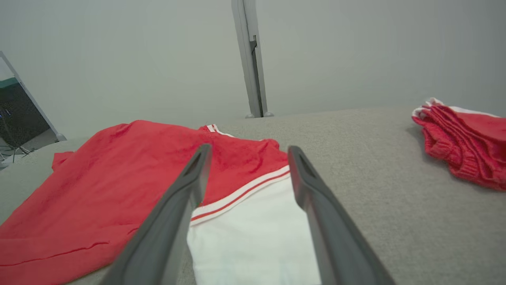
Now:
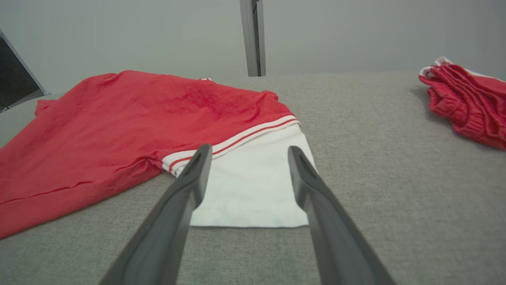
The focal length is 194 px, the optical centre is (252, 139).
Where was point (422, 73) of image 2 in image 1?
[414, 114]
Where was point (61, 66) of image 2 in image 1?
[74, 110]
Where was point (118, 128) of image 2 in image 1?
[130, 182]
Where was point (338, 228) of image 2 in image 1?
on the gripper
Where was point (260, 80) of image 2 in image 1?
[262, 124]
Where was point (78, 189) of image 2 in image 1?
[95, 250]
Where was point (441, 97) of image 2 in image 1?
[434, 140]
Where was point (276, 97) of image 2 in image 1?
[277, 145]
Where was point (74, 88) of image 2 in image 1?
[89, 141]
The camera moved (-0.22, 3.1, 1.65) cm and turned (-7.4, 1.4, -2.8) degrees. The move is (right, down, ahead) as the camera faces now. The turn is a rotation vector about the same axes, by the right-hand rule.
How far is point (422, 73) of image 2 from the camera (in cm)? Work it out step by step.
Match in image 1: (414, 114)
Lens distortion: too large to triangulate
Estimated depth ~ 26.6 cm
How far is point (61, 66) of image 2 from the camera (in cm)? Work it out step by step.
Match in image 1: (74, 110)
Lens distortion: too large to triangulate
Estimated depth ~ 77.4 cm
